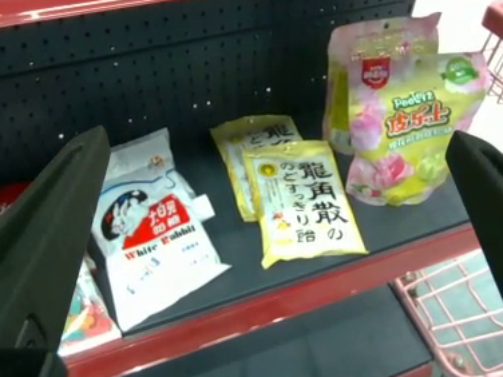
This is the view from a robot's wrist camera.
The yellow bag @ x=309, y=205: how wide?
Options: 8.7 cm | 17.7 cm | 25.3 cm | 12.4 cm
12.4 cm

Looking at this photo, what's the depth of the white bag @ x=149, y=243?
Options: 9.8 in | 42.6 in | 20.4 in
20.4 in

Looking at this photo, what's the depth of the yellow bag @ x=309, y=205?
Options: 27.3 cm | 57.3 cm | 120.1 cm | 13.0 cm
57.3 cm

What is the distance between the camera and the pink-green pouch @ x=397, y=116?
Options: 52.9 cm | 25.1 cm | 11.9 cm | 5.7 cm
52.9 cm

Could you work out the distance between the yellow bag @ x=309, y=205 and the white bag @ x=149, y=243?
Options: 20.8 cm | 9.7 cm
20.8 cm

